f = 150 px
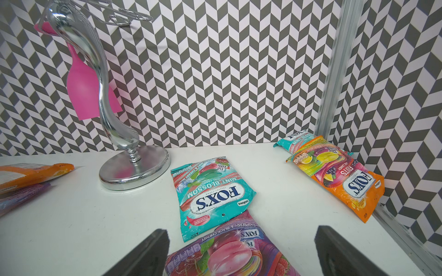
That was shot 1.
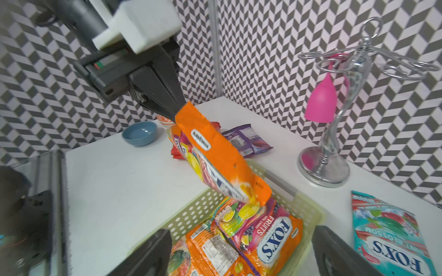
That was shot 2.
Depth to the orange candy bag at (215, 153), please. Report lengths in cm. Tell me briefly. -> Somewhere near 15.0 cm.
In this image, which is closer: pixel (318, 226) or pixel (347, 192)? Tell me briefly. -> Pixel (318, 226) is nearer the lens.
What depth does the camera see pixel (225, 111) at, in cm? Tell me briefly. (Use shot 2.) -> Maybe 75.0 cm.
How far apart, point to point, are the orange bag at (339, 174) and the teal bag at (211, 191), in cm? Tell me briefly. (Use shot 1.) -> roughly 25.0 cm
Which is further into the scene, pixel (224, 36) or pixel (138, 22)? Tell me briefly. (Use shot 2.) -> Pixel (224, 36) is the farther one.
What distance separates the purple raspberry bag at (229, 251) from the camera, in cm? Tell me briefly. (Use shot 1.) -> 19.1 cm or so.
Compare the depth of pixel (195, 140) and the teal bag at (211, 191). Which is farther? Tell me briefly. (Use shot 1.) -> Pixel (195, 140).
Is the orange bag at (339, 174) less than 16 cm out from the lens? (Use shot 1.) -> Nope
